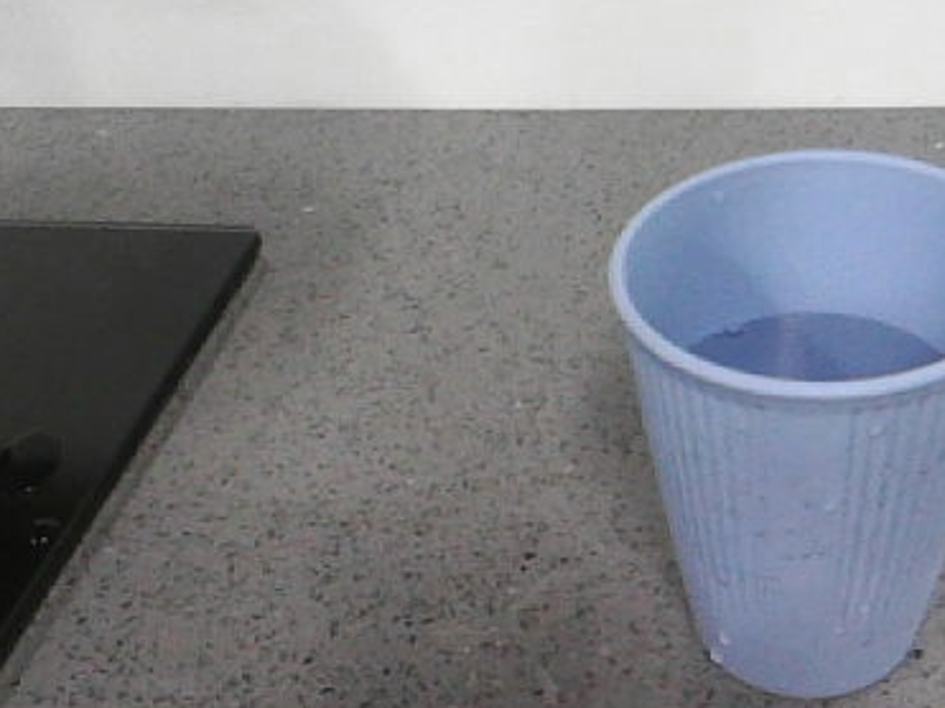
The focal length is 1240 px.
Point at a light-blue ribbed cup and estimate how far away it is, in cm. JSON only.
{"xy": [818, 441], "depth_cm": 22.2}
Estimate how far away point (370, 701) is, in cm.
30.7
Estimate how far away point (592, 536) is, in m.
0.34
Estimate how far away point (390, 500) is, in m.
0.36
